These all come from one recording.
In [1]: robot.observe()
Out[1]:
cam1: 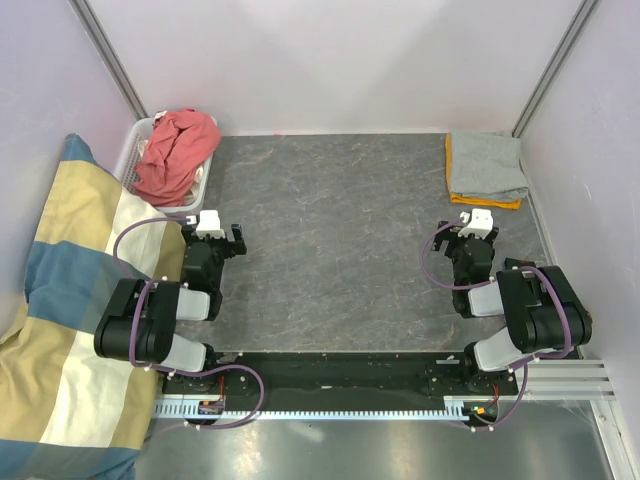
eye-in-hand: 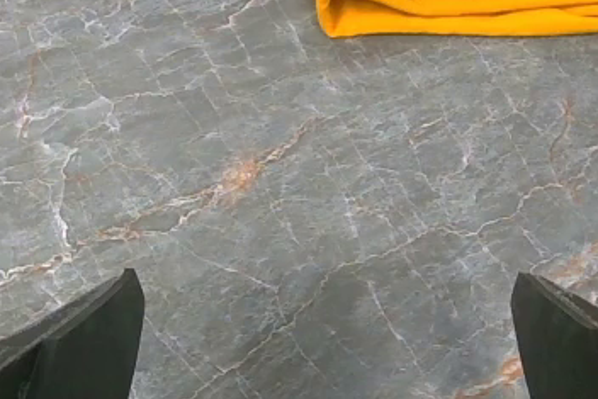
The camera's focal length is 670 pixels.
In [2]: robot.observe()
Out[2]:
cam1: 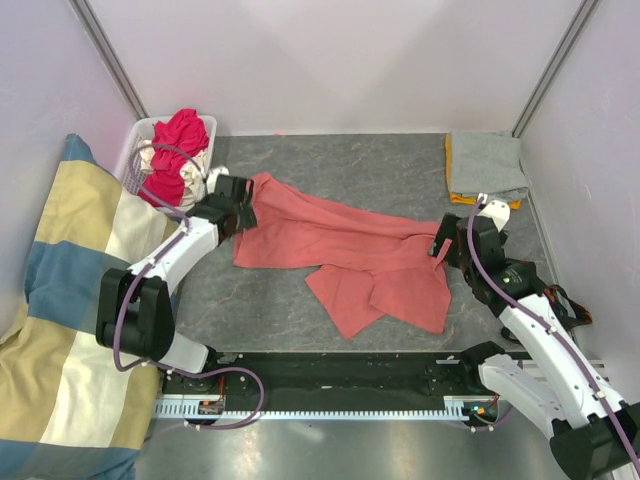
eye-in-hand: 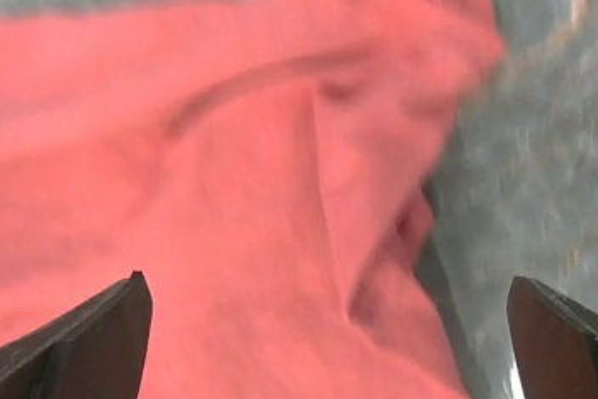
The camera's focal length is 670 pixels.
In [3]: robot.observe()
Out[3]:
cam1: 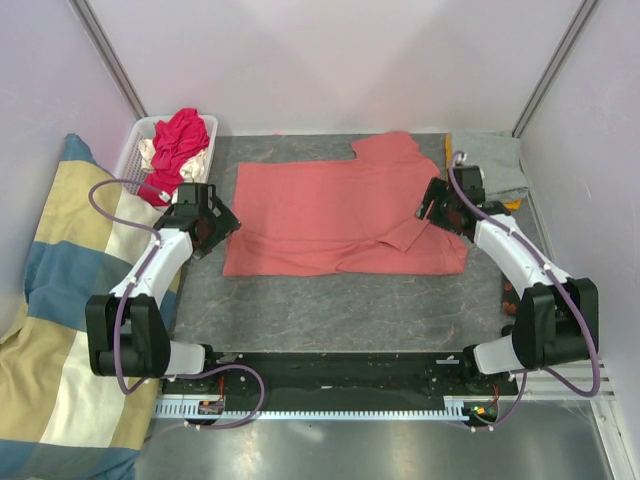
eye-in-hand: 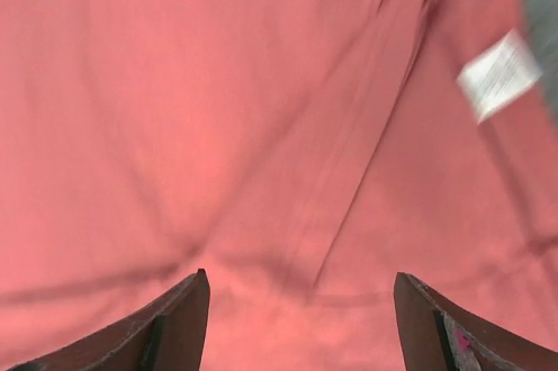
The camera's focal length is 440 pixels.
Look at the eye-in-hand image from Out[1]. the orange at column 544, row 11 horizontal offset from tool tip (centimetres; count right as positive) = 8.5
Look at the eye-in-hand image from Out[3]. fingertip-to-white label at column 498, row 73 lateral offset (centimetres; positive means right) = 9.6
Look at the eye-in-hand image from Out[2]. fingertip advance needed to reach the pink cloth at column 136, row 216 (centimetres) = 13.1
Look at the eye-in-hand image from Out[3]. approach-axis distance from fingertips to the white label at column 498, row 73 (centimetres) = 11.2
